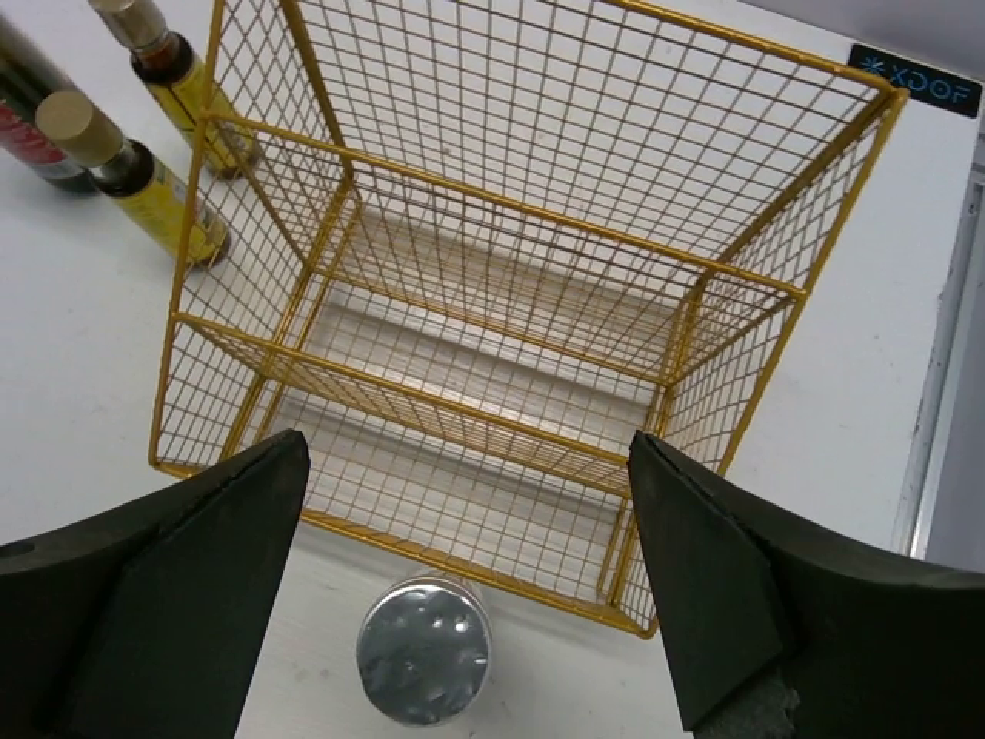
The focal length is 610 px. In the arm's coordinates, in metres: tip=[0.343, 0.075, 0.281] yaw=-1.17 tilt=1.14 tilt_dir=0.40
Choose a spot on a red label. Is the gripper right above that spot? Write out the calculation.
Red label: at (28, 145)
Spot straight below the gripper: (477, 501)
Error right in the image ≈ -0.296 m
Error up in the image ≈ 0.219 m
Image right, in the arm's axes = (cos(yaw), sin(yaw)) = (cos(-1.17), sin(-1.17)) = (0.390, -0.921)
Image up, in the arm's axes = (-sin(yaw), cos(yaw)) = (0.921, 0.390)
Move = error right · image right + error up · image up = -0.296 · (0.390, -0.921) + 0.219 · (0.921, 0.390) = (0.086, 0.358) m
Goal = tip + move = (0.343, 0.075) + (0.086, 0.358) = (0.429, 0.433) m
Distance to move = √(0.086² + 0.358²) = 0.368 m
Lined up (within 0.02 m)? 0.368 ≥ 0.02, so no
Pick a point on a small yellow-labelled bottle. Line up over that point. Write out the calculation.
Small yellow-labelled bottle: at (128, 173)
Spot straight below the gripper: (477, 501)
Error right in the image ≈ -0.195 m
Error up in the image ≈ 0.170 m
Image right, in the arm's axes = (cos(yaw), sin(yaw)) = (cos(-1.17), sin(-1.17)) = (0.390, -0.921)
Image up, in the arm's axes = (-sin(yaw), cos(yaw)) = (0.921, 0.390)
Move = error right · image right + error up · image up = -0.195 · (0.390, -0.921) + 0.170 · (0.921, 0.390) = (0.081, 0.246) m
Goal = tip + move = (0.343, 0.075) + (0.081, 0.246) = (0.424, 0.321) m
Distance to move = √(0.081² + 0.246²) = 0.259 m
Lined up before the move (within 0.02 m)? 0.259 ≥ 0.02, so no
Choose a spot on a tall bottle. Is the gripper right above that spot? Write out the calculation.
Tall bottle: at (165, 62)
Spot straight below the gripper: (477, 501)
Error right in the image ≈ -0.185 m
Error up in the image ≈ 0.241 m
Image right, in the arm's axes = (cos(yaw), sin(yaw)) = (cos(-1.17), sin(-1.17)) = (0.390, -0.921)
Image up, in the arm's axes = (-sin(yaw), cos(yaw)) = (0.921, 0.390)
Move = error right · image right + error up · image up = -0.185 · (0.390, -0.921) + 0.241 · (0.921, 0.390) = (0.150, 0.264) m
Goal = tip + move = (0.343, 0.075) + (0.150, 0.264) = (0.493, 0.339) m
Distance to move = √(0.150² + 0.264²) = 0.304 m
Lined up (within 0.02 m)? 0.304 ≥ 0.02, so no
